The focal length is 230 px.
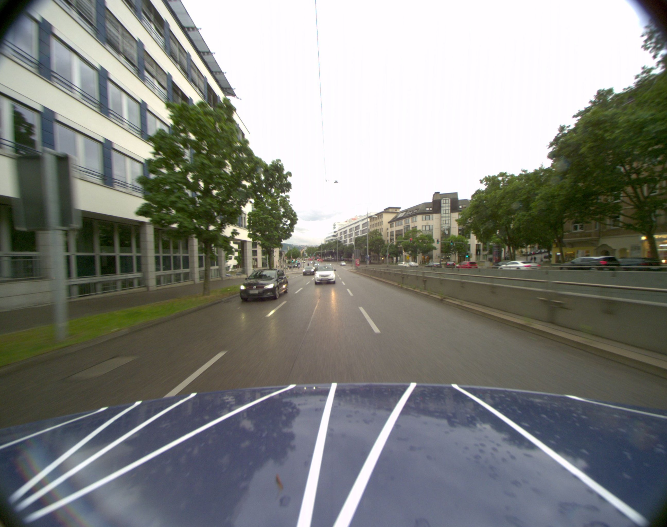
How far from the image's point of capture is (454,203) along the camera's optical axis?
79.9 meters

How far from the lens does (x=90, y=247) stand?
13.2 metres

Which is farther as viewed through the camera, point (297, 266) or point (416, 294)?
point (297, 266)

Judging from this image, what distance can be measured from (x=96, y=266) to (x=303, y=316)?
13.8 meters

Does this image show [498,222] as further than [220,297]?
Yes

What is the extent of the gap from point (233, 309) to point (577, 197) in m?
31.7

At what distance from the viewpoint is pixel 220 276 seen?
2429cm

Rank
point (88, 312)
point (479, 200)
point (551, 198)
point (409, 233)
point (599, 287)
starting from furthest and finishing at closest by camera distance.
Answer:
1. point (409, 233)
2. point (479, 200)
3. point (551, 198)
4. point (599, 287)
5. point (88, 312)

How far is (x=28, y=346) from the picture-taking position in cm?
512

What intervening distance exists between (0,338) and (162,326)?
324 cm

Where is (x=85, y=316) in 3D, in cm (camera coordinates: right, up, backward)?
(-852, -172, -800)

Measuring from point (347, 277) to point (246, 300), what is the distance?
17370 millimetres

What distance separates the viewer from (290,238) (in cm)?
2407

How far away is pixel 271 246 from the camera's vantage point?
21.6m

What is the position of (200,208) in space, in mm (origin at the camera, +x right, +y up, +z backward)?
(-5549, 2370, -9670)

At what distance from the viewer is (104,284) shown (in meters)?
14.6

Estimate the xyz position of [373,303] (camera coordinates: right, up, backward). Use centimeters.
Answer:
(157, -153, -955)

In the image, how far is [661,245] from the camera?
26787 millimetres

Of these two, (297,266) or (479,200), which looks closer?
(479,200)

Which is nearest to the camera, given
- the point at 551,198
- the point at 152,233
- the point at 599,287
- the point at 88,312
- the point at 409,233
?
the point at 88,312

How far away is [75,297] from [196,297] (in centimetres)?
604

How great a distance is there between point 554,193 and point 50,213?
36.0m

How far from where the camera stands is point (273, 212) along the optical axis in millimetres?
21426
